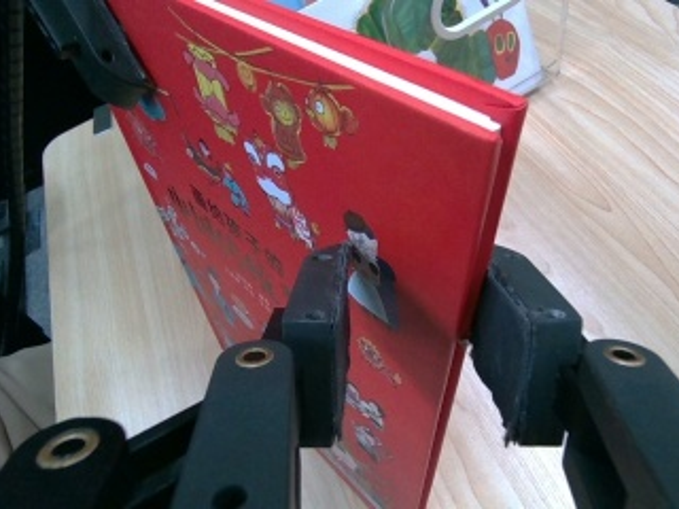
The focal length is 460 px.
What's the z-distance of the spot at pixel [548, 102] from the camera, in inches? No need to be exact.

14in

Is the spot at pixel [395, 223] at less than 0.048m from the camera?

nope

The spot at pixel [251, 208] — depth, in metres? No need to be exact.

0.15m

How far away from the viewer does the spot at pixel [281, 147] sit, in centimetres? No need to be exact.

10cm

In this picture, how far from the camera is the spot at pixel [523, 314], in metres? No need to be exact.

0.07m

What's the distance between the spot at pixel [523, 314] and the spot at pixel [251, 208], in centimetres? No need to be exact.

10cm

